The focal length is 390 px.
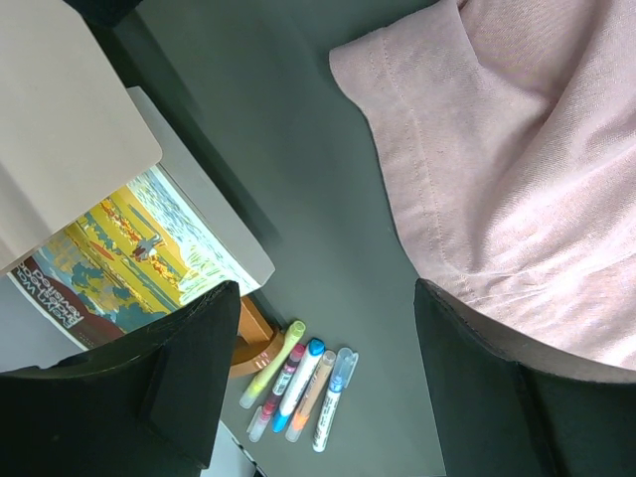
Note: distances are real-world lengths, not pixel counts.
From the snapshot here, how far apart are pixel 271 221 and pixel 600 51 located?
190 mm

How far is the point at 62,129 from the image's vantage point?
19.9cm

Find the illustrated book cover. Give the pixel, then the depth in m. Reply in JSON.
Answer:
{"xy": [130, 258], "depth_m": 0.242}

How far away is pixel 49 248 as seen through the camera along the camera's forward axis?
262 mm

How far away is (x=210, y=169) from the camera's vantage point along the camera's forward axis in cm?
25.3

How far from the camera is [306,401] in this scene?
32.5 centimetres

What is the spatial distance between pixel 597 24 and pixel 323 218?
16.1 centimetres

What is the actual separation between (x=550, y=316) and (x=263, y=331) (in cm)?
18.3

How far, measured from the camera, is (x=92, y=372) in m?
0.062

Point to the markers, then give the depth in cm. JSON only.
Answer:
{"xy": [299, 382], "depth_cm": 31.4}

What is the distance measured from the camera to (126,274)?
25.0 cm

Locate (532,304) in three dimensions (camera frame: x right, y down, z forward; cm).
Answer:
(12.1, 3.8, 22.3)

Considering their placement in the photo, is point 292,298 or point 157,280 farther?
point 292,298

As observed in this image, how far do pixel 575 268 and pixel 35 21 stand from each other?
291 mm

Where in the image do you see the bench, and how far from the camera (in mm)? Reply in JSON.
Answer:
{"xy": [299, 149], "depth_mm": 230}

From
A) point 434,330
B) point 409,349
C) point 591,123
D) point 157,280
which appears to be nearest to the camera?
point 434,330

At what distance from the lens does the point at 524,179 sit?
6.89 inches

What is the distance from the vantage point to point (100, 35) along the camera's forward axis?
0.229 metres

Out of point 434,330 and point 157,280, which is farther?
point 157,280

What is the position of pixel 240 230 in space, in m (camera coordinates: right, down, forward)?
(-0.049, -0.005, 0.231)
